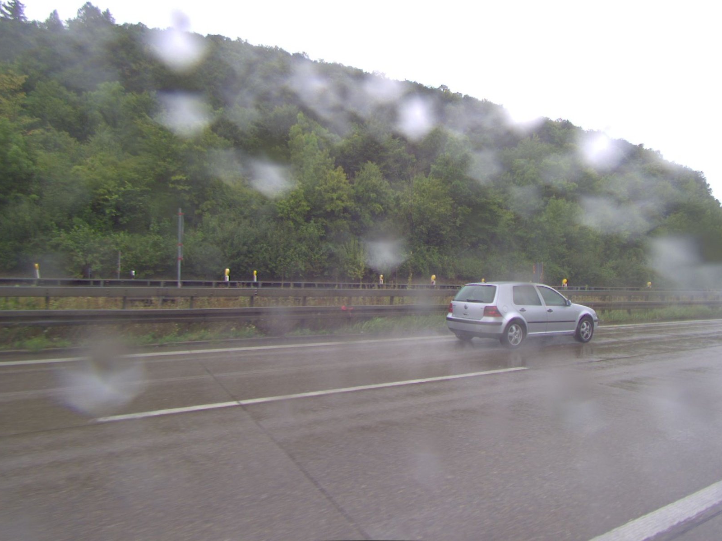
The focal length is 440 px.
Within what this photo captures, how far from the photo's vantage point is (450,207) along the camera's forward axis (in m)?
49.8

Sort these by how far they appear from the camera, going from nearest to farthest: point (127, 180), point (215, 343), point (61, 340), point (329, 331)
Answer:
point (61, 340) < point (215, 343) < point (329, 331) < point (127, 180)

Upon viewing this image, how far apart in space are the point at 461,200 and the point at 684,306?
30.2 m

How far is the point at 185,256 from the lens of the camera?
1275 inches

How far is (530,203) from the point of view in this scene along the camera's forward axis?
2115 inches

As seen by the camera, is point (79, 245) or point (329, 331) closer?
point (329, 331)

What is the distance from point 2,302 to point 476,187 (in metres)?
45.9

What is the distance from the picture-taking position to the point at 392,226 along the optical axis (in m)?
44.0

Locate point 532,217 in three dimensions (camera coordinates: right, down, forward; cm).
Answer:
(2086, -624, 5348)

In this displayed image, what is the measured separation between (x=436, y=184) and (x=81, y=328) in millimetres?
41086

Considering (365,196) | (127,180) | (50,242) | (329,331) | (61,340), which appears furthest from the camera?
(365,196)

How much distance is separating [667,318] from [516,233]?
36.1 m

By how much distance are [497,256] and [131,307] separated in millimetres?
46220

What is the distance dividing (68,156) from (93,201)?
7.98 metres

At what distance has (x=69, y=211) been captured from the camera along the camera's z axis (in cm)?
3165

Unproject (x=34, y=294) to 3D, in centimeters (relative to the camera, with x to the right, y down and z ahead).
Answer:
(-657, 47, 917)

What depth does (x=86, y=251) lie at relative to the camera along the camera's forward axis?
29695 millimetres

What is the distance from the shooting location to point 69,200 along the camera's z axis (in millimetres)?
31065

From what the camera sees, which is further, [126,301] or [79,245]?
[79,245]

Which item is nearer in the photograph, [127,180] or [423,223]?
[127,180]

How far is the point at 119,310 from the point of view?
9135 millimetres

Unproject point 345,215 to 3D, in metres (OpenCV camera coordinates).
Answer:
(-1.39, -4.96, 41.52)

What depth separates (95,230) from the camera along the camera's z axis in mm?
31310
